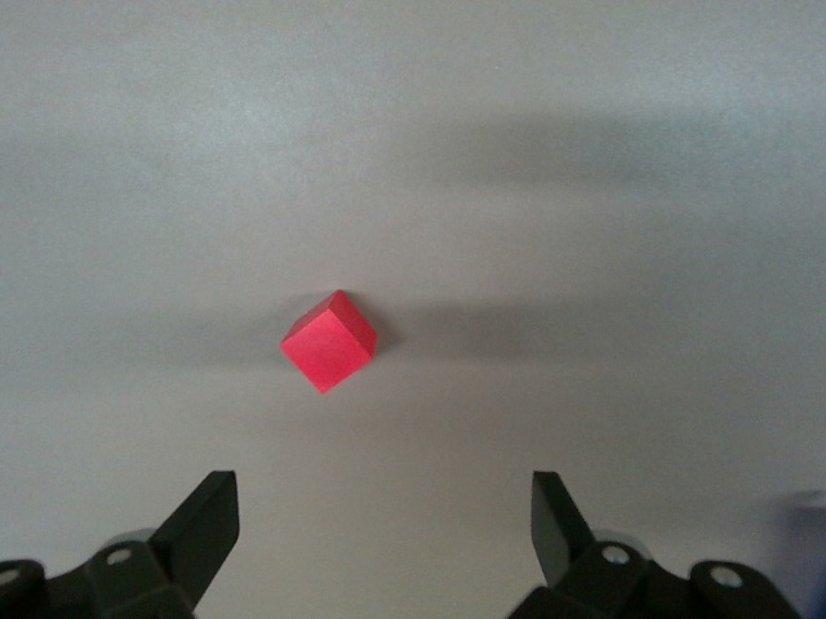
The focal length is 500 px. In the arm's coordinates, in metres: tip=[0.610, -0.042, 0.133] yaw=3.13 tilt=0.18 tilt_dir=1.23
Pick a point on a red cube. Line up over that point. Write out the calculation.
Red cube: at (332, 341)
Spot straight below the gripper: (411, 370)
Gap right in the image ≈ -0.034 m
Gap up in the image ≈ 0.031 m
Image right, in the arm's axes = (cos(yaw), sin(yaw)) = (cos(3.13), sin(3.13)) = (-1.000, 0.012)
Image up, in the arm's axes = (-sin(yaw), cos(yaw)) = (-0.012, -1.000)
Move = gap right × image right + gap up × image up = -0.034 × (-1.000, 0.012) + 0.031 × (-0.012, -1.000) = (0.034, -0.031) m
Goal = tip + move = (0.610, -0.042) + (0.034, -0.031) = (0.644, -0.073) m
Distance to move = √(0.034² + (-0.031)²) = 0.046 m
Lined up already (within 0.02 m)? 0.046 ≥ 0.02, so no
